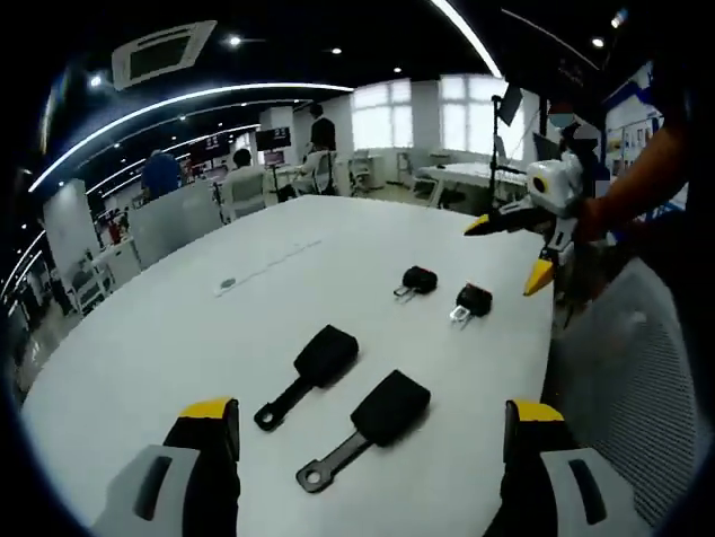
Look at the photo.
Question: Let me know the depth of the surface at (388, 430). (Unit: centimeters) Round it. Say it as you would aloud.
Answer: Eighteen centimetres.

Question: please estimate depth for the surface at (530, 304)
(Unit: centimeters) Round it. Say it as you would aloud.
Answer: Thirty-six centimetres.

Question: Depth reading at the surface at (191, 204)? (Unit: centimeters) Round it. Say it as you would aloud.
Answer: Eighty-six centimetres.

